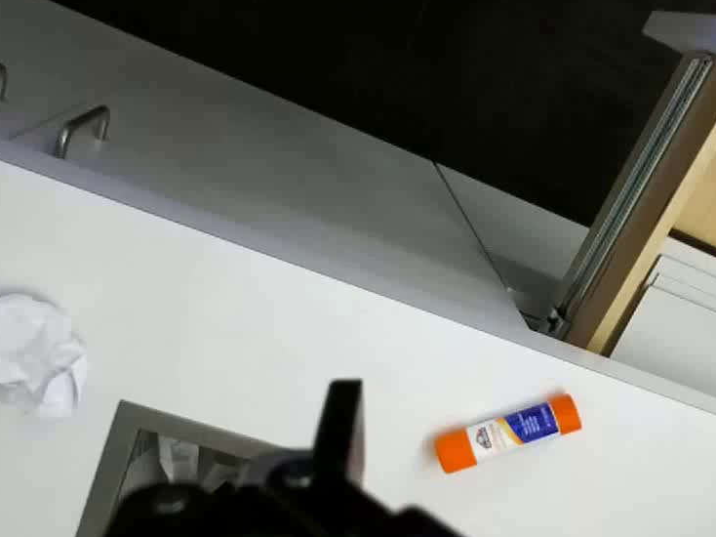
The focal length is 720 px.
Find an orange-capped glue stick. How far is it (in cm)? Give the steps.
Pixel: (511, 433)
Edges: (438, 456), (575, 410)
Apparent size = √((575 - 438)² + (456 - 410)²) = 145 px
Real size ≈ 10.2 cm
Distance from the camera = focal length × real size / apparent size = 720 × 10.2 / 145 = 50.6 cm
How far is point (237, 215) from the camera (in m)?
0.54
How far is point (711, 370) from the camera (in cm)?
67.9
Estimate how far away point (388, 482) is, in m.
0.53
